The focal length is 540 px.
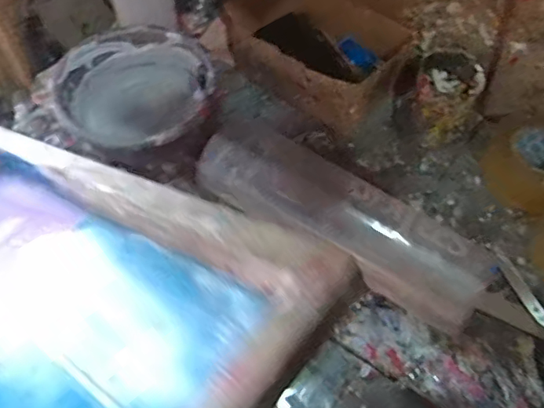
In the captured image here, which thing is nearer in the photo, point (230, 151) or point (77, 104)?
point (230, 151)

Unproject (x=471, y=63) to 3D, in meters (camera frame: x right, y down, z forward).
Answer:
(0.257, -0.182, 0.685)

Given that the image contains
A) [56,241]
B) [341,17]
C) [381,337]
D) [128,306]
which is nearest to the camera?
[128,306]

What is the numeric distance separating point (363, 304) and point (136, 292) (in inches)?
10.95

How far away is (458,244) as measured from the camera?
60.4 centimetres

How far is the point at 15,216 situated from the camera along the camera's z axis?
21.87 inches

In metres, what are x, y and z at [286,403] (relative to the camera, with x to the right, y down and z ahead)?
(0.015, 0.203, 0.556)

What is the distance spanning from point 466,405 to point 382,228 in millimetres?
195

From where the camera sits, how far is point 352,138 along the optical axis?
28.20 inches

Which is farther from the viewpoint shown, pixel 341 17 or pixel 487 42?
pixel 341 17

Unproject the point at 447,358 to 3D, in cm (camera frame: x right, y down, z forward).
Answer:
(18.5, 16.2, 56.1)

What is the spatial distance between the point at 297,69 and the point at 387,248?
271 millimetres

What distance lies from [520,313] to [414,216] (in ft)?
0.514

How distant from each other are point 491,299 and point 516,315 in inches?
1.20

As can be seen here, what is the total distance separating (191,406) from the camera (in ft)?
1.088

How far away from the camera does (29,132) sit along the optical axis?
29.90 inches

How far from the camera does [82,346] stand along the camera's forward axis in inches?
15.59

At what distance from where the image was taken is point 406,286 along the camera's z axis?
0.560 meters

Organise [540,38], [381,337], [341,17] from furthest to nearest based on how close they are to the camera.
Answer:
[341,17] → [540,38] → [381,337]

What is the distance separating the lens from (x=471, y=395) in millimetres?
539

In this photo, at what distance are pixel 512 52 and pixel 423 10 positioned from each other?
0.129 metres

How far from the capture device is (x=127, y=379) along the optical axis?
0.363m

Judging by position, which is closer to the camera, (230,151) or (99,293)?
(99,293)
